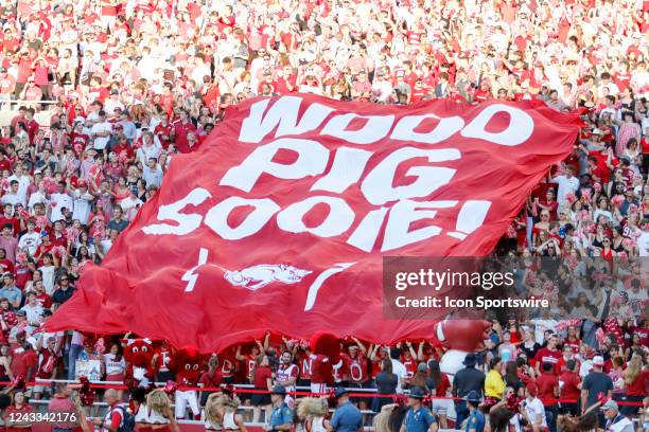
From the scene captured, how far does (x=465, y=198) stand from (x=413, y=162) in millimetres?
1259

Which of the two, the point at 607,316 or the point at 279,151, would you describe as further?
the point at 279,151

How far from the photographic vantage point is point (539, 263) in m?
20.8

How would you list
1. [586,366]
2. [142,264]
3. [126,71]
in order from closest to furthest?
[586,366] < [142,264] < [126,71]

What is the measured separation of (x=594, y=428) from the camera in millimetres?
15969

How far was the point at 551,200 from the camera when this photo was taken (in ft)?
72.1

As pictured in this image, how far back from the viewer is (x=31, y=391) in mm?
21281

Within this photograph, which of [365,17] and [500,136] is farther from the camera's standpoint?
[365,17]

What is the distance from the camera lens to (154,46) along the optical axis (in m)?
28.0

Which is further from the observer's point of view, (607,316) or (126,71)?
(126,71)

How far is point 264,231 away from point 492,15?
718 centimetres

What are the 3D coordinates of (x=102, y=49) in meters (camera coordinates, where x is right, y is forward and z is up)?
(-4.19, 28.88, 3.15)

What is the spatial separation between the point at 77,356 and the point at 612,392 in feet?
26.2

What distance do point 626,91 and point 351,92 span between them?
454 cm

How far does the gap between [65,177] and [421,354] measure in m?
8.25

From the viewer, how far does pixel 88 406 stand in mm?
19875

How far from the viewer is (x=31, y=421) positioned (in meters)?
18.4

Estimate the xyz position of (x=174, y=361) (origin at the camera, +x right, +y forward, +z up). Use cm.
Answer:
(-203, 2077, -198)

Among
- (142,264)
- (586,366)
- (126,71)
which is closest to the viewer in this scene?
(586,366)

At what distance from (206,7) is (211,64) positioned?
7.06ft

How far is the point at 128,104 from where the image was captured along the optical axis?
87.4ft

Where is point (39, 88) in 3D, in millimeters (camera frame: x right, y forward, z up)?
(-5252, 28266, 2357)

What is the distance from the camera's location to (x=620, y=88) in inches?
958
